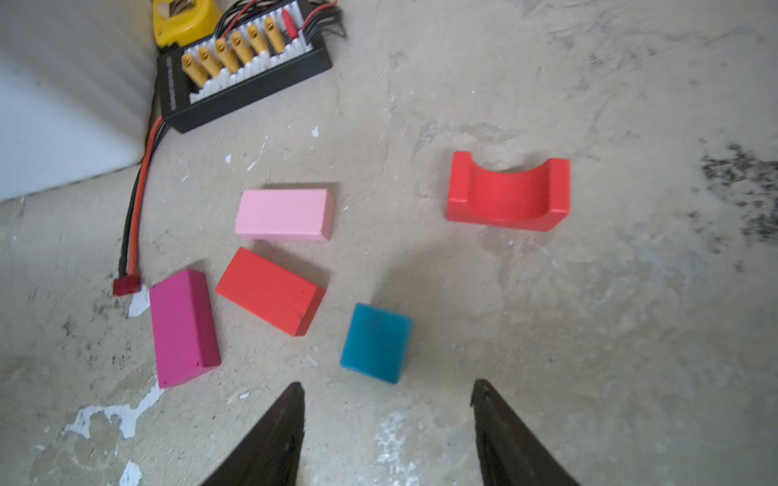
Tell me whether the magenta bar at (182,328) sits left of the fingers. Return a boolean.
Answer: true
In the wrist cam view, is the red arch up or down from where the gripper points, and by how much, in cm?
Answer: up: 3.9 centimeters
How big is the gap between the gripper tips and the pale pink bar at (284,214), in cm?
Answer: 12.4 centimeters
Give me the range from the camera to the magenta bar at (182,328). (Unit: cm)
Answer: 16.4 centimeters
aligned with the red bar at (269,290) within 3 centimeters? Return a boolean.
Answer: false
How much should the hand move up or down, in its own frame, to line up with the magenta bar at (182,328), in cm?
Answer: down: 2.9 centimeters
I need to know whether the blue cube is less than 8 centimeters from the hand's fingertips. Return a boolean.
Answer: true
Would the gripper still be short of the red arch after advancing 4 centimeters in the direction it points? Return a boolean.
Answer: true
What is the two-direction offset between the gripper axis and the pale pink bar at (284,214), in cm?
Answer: left: 6.4 centimeters and up: 2.4 centimeters
